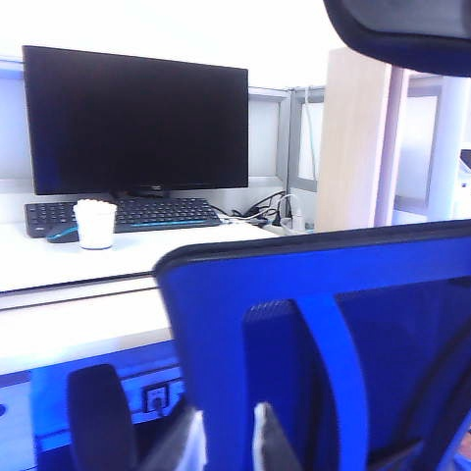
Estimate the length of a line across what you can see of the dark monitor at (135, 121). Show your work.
Real span ≈ 32.0 cm
Edges: (135, 57), (135, 189)
Apparent span = 189 - 57 = 132 px
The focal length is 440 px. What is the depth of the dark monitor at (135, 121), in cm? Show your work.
Distance = focal length · real span / apparent span = 440 · 32.0 / 132 = 106.7 cm
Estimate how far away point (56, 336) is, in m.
0.686
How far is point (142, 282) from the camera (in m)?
0.867
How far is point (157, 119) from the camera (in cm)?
112.7
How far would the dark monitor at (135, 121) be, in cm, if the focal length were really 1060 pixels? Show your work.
Distance = focal length · real span / apparent span = 1060 · 32.0 / 132 = 257.0 cm
